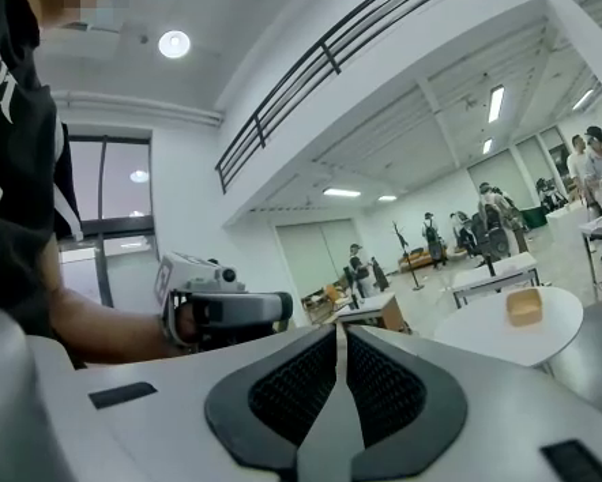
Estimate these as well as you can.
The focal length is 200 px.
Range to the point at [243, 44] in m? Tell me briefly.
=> 2.72 m.
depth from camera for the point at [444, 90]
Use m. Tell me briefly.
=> Its depth is about 1.83 m.
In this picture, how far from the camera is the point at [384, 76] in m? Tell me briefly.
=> That's 1.39 m.
